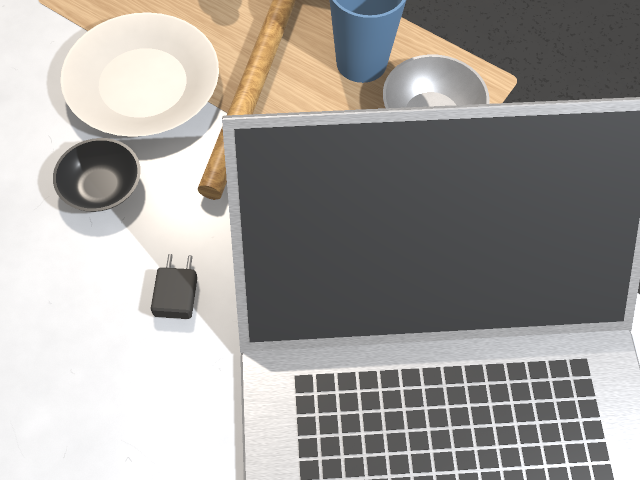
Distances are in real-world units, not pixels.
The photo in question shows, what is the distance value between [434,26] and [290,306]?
144.8 cm

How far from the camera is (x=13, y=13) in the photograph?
3.264 feet

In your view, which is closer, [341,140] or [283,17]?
[341,140]

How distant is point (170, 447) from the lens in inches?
30.04

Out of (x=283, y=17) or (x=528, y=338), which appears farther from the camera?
(x=283, y=17)

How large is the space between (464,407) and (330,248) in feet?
0.60

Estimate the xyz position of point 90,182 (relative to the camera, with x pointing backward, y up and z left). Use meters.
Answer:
(-0.885, 0.058, 0.230)

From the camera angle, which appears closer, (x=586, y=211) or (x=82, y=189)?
(x=586, y=211)

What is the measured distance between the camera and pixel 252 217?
0.73m

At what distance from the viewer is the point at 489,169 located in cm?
72.7

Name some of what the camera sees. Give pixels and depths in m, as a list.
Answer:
- plug [174,291]: 0.813 m
- bowl [96,174]: 0.890 m

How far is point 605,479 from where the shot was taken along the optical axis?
743mm

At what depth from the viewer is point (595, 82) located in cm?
200.5

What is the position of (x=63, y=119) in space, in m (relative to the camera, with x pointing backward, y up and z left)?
(-0.926, 0.126, 0.269)

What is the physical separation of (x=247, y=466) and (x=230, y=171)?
248 millimetres

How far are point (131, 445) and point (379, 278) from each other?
25.8cm

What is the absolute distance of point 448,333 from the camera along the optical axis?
2.621ft

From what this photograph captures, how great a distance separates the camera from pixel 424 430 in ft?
2.50
